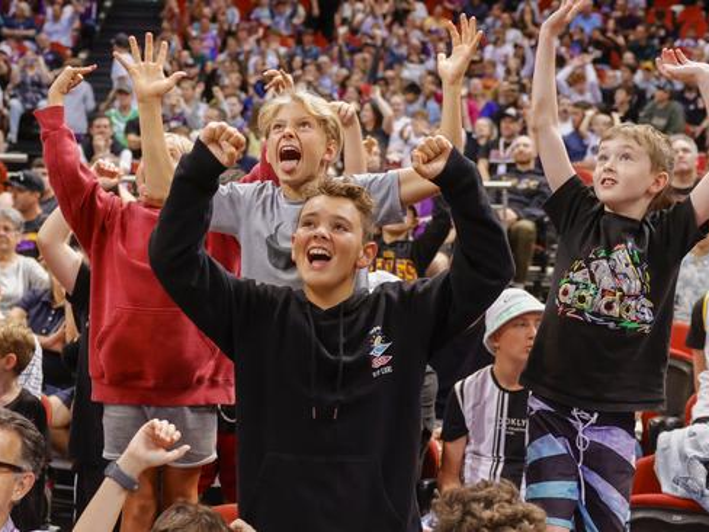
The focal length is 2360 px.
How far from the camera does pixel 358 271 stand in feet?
20.5

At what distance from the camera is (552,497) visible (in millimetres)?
7002

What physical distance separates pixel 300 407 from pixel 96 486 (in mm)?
3475

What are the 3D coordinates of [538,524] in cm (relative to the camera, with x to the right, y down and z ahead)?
(43, 60, 550)

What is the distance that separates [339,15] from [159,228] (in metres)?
29.1

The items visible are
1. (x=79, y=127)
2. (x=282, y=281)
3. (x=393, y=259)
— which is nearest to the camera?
(x=282, y=281)

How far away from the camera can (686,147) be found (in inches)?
588

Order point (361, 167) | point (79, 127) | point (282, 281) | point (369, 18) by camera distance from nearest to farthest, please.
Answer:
point (282, 281)
point (361, 167)
point (79, 127)
point (369, 18)

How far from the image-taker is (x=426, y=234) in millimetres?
12552

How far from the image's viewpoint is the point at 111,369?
24.6 feet

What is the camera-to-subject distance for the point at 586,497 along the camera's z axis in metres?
7.08

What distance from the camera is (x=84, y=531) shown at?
5412mm

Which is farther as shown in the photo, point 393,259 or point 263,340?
point 393,259

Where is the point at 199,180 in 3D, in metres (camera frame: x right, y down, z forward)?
(-0.35, -0.19, 5.38)

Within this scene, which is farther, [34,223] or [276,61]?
[276,61]

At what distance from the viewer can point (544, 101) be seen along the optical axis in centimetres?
737

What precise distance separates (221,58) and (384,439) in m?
26.0

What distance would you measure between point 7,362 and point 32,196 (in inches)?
269

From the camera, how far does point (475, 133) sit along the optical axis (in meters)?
23.6

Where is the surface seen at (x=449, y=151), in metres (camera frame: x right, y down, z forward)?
(0.22, -0.26, 5.38)

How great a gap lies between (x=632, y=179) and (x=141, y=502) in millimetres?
1947

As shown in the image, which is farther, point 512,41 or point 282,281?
point 512,41

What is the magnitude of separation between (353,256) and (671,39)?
2486cm
